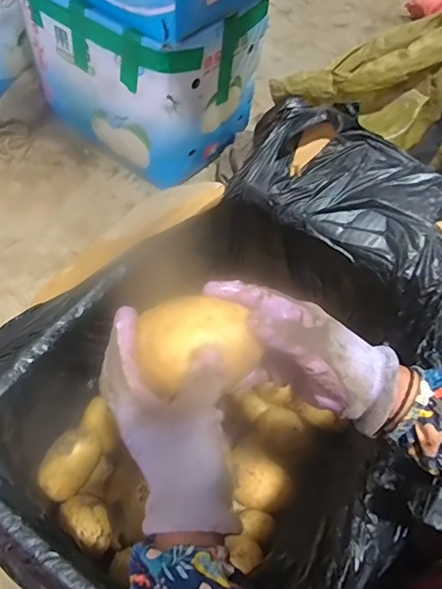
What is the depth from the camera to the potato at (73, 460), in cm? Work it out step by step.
Edges: (89, 433), (47, 497)
Physical size across the view ≈ 10.3 cm
Size in the image = √((89 − 47)² + (497 − 433)²) = 77 px
Focal length ≈ 470 px
Distance = focal length × physical size / size in the image = 470 × 10.3 / 77 = 62.9 cm
